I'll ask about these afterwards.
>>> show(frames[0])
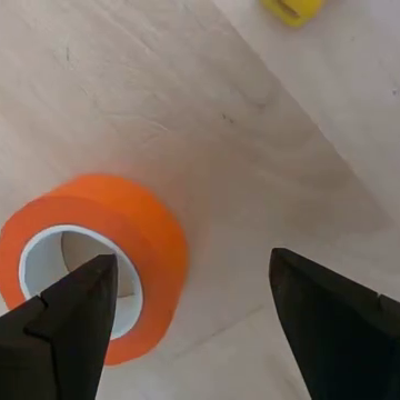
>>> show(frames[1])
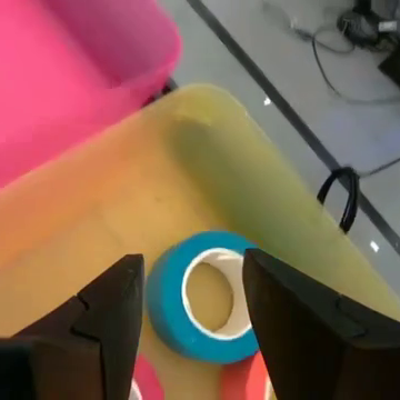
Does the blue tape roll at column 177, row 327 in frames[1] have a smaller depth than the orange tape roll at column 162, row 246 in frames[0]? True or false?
false
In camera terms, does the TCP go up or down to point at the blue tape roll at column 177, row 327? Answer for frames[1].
down
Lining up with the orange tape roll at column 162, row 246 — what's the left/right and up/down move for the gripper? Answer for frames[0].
left by 0.9 centimeters / up by 0.5 centimeters
